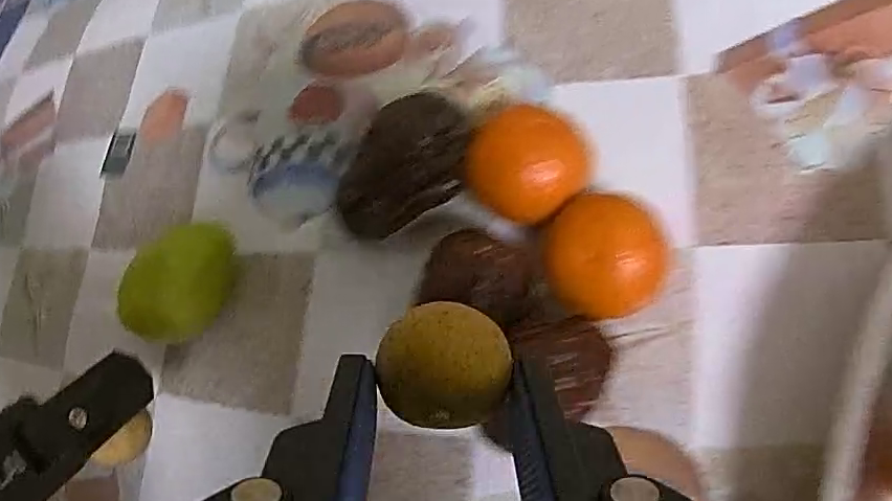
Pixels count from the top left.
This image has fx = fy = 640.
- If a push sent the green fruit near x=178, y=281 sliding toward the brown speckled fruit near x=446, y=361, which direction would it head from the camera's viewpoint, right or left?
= right
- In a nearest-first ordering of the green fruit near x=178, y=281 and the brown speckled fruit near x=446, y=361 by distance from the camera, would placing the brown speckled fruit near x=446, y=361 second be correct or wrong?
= wrong
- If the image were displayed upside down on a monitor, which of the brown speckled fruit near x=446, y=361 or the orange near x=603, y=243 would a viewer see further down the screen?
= the orange
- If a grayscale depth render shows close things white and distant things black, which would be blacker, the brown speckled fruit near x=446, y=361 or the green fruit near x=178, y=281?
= the green fruit
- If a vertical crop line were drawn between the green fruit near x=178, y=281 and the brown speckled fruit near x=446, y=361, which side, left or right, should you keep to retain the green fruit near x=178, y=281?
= left
